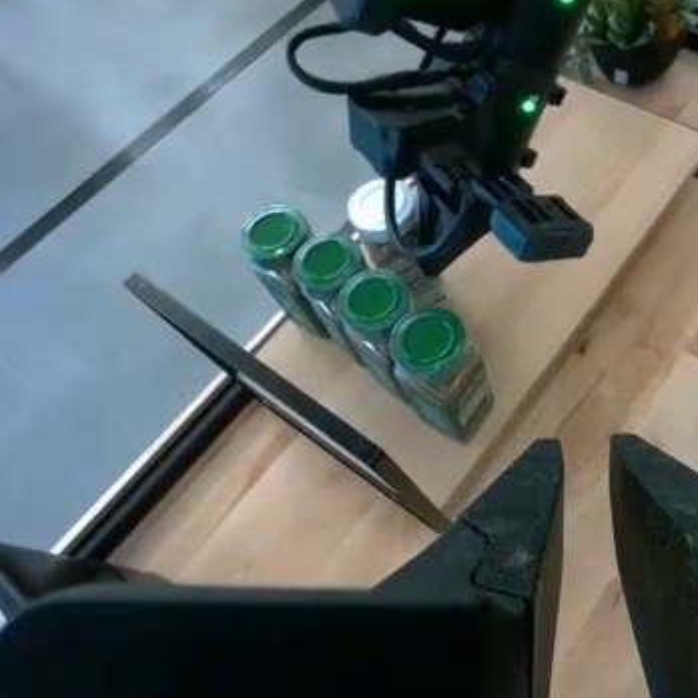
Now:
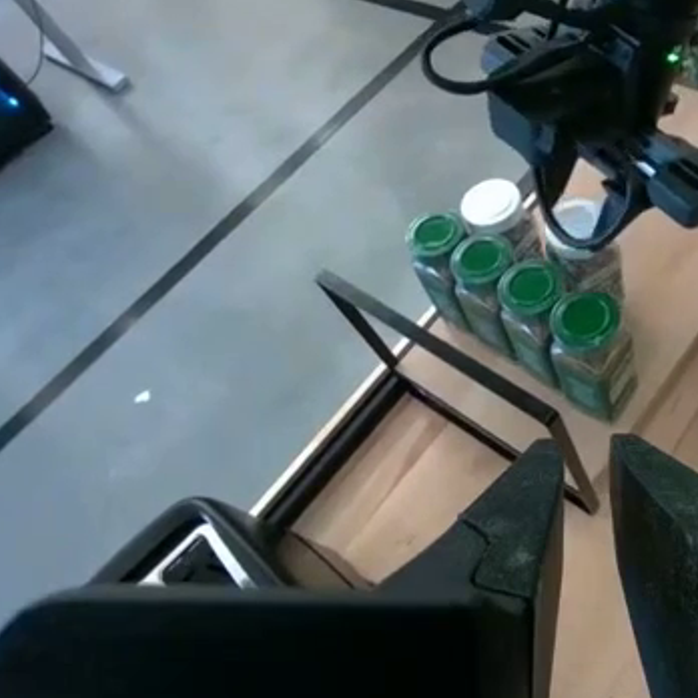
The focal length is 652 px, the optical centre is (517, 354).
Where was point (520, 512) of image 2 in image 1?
on the gripper
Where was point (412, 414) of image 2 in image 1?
[258, 424]
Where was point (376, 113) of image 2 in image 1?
[265, 70]
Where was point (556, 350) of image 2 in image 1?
[398, 371]
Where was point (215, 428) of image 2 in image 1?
[76, 410]
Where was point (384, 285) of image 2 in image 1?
hidden
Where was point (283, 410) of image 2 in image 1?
[155, 391]
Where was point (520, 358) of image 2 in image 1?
[371, 370]
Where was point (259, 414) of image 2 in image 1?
[127, 395]
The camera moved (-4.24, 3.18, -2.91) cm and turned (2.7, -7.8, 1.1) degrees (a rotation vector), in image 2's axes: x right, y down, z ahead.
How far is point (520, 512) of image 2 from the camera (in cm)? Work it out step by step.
In image 1: it moves with the camera, so can't triangulate
Depth by eye ~ 7.6 cm
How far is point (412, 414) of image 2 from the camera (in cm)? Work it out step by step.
In image 1: (258, 424)
Lens distortion: small
Without the rotation = (258, 424) rotated by (-2.7, 7.8, -1.1) degrees = (356, 456)
Shift in x = 356 - 412 = -56 px
Pixels from centre = 356 - 517 = -161 px
Depth = (focal length * move right - pixels from centre * move ahead) / shift = (652 * (-4.24) - (-161) * (-2.91)) / (-56) = (-2764.48 - 468.51) / (-56) = -3232.99 / (-56) = 57.7 cm
